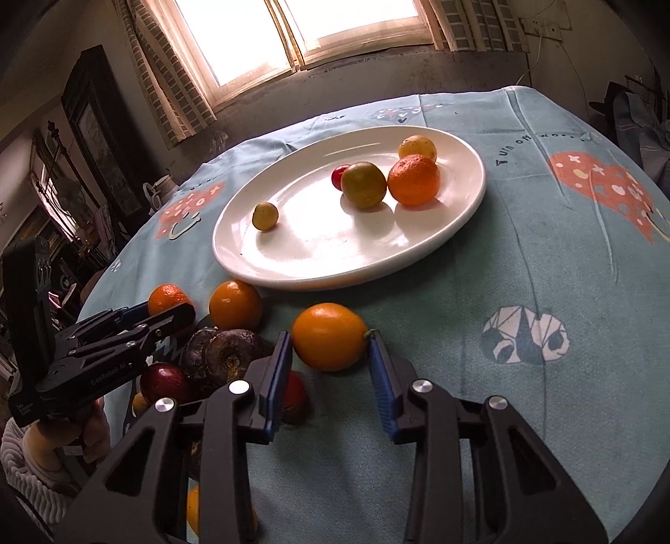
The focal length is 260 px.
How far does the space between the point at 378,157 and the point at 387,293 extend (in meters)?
0.190

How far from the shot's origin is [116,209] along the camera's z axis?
1355mm

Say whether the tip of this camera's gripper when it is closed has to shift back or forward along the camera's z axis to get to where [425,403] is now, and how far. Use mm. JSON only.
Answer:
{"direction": "back", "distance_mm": 61}

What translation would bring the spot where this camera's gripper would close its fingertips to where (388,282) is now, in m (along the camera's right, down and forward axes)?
(0.036, -0.031, 0.035)

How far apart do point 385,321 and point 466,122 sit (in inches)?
11.66

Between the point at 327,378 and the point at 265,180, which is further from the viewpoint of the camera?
the point at 265,180

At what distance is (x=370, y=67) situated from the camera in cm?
74.7

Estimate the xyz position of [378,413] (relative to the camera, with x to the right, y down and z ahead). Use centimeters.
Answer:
(2.3, 6.8, 11.0)

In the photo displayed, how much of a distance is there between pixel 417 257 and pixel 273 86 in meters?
1.124

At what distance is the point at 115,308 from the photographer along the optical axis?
0.925ft

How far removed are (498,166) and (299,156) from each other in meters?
0.240

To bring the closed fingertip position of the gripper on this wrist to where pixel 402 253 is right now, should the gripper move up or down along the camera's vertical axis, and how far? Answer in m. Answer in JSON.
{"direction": "up", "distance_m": 0.047}

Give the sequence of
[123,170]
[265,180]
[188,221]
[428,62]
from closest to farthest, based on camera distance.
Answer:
1. [265,180]
2. [188,221]
3. [428,62]
4. [123,170]

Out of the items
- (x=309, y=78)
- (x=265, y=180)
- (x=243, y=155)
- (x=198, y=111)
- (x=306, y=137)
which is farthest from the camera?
(x=198, y=111)

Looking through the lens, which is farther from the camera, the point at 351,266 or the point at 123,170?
the point at 123,170

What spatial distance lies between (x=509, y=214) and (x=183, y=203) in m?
0.512

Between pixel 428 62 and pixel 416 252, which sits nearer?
pixel 416 252

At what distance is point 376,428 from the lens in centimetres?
10.5

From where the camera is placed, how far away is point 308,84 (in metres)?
0.849

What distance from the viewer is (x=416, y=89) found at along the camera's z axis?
0.772 metres

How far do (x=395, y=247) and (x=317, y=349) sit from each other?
96mm

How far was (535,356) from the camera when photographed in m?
0.091

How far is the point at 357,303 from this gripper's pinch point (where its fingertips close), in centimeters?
4.0

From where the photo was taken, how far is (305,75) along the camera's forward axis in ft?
2.676

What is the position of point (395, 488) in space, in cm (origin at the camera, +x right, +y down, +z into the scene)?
(2.8, 9.5, 8.1)

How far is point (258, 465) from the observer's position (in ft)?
0.353

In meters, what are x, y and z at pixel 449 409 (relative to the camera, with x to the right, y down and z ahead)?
(0.035, 0.040, 0.063)
